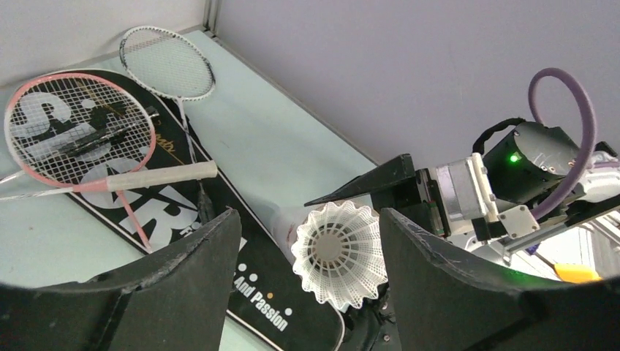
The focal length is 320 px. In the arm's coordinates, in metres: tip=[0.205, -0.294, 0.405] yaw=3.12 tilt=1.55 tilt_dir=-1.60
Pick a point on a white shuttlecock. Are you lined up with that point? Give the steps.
White shuttlecock: pixel (340, 252)
Going straight down, the gripper lands: below the image
Error right in the image ≈ 0.053 m
Error up in the image ≈ 0.020 m
Image right, in the arm's axes = (cos(yaw), sin(yaw)) = (cos(3.12), sin(3.12)) = (-1.000, 0.022)
Image up, in the arm's axes = (-sin(yaw), cos(yaw)) = (-0.022, -1.000)
Move = error right × image right + error up × image up = 0.053 × (-1.000, 0.022) + 0.020 × (-0.022, -1.000) = (-0.053, -0.019) m
New position = tip + move = (0.205, -0.294) + (-0.053, -0.019) = (0.152, -0.313) m
Distance to move = √((-0.053)² + (-0.019)²) = 0.056 m
Lined up (within 0.02 m)? 0.056 ≥ 0.02, so no
